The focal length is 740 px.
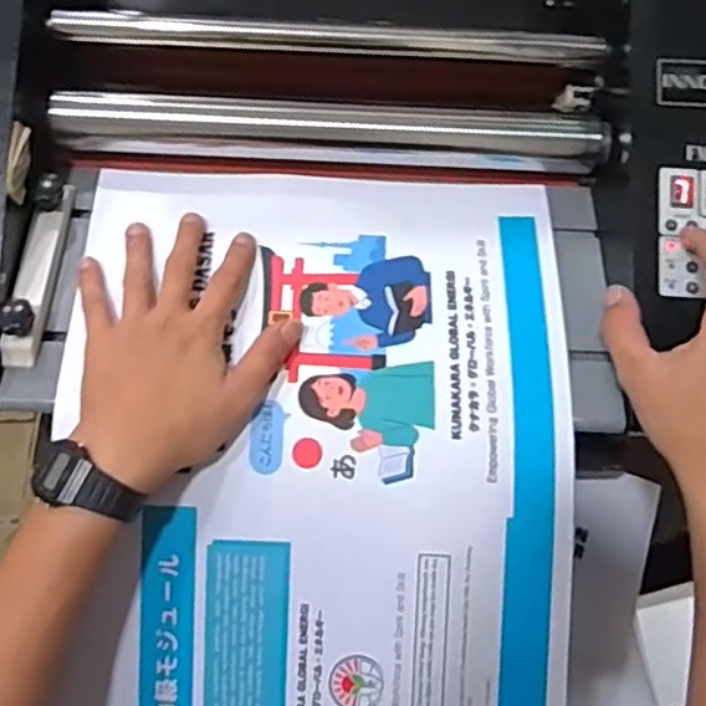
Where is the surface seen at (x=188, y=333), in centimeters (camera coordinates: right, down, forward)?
(-10.0, -1.2, 44.8)

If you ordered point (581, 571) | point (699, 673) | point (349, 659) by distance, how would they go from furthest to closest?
point (581, 571) → point (349, 659) → point (699, 673)

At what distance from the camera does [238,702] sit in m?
0.48

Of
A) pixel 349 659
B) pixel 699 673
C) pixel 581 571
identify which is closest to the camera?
pixel 699 673

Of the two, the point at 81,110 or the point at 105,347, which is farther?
the point at 81,110

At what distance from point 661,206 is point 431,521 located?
0.25 metres

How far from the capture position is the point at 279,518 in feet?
1.52

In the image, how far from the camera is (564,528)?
0.47 meters

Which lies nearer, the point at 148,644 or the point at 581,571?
the point at 148,644

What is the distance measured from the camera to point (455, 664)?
0.48 m

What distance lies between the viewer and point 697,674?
43.1 cm

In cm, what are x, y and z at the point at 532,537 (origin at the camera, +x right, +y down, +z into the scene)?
(11.1, 11.3, 47.1)

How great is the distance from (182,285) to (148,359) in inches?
2.44

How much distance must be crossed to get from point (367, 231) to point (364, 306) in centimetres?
6.0

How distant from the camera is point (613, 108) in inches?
20.45

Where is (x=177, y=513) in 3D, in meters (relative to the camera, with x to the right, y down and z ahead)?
(-0.108, 0.098, 0.460)

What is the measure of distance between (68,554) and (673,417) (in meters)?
0.34

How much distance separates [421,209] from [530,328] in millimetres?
117

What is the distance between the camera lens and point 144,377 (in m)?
0.43

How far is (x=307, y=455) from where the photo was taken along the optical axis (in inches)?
18.21

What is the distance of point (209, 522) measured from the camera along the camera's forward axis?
46.1cm

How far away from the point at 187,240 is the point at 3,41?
0.559 ft
